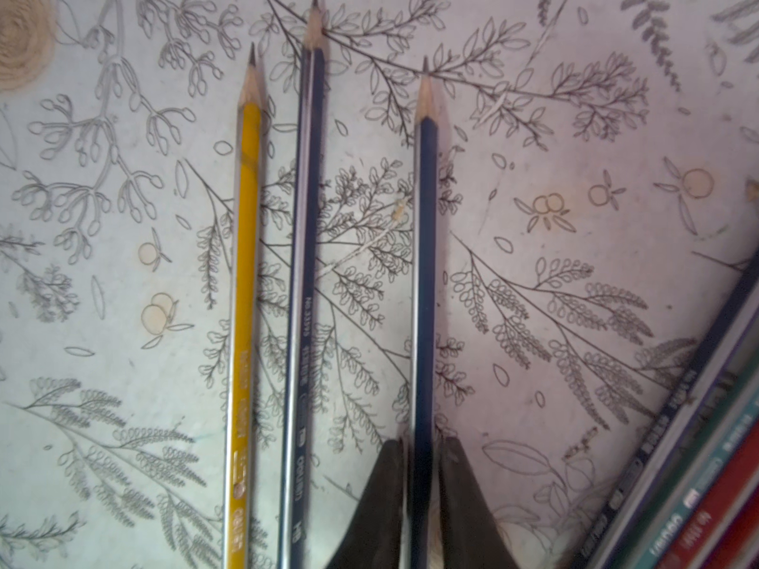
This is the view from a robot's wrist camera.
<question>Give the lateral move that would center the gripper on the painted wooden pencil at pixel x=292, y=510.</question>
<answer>Left 1.5 in.</answer>
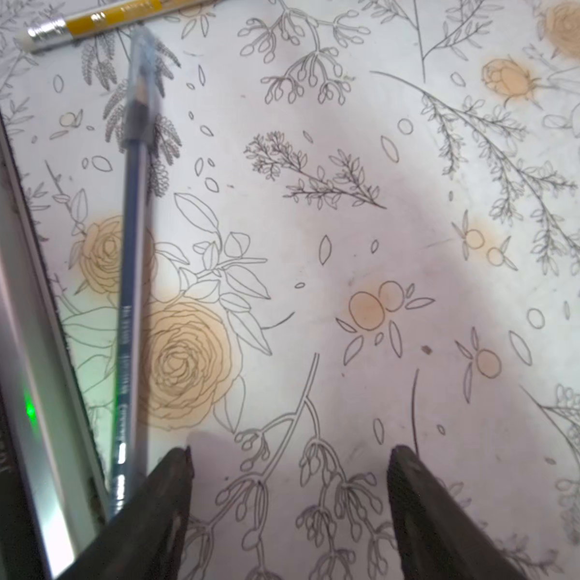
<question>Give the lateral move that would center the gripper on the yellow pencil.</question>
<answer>Left 3.3 in.</answer>
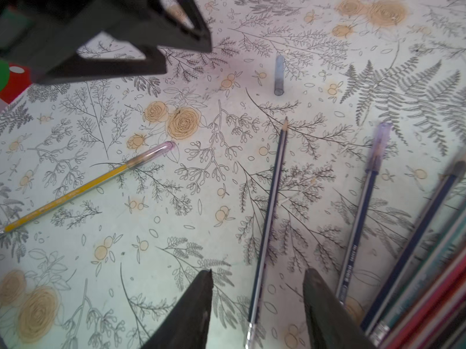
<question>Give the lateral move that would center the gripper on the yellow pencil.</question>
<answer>Left 3.7 in.</answer>
